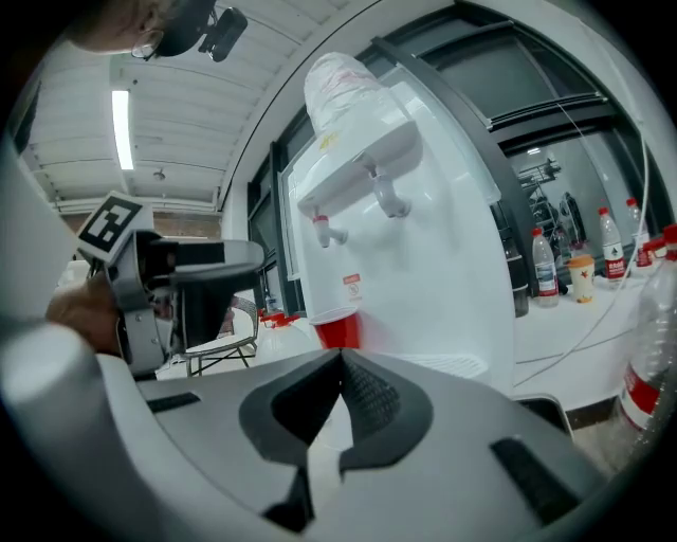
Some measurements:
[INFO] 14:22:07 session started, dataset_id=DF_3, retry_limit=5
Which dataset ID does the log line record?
The log line records the dataset ID DF_3.

what depth is the cup at x=339, y=330 at
(Unit: mm) Leave out the unit.
219

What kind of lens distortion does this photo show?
It has a strong fisheye effect, with curved lines and dark rounded corners.

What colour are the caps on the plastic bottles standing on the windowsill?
Red

Determine the distance from the cup at x=339, y=330 to point x=361, y=215. (Unit: mm) Leave out the unit.
177

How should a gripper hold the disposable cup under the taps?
Grip it gently around its sides and keep it upright so that it doesn't crush or spill.

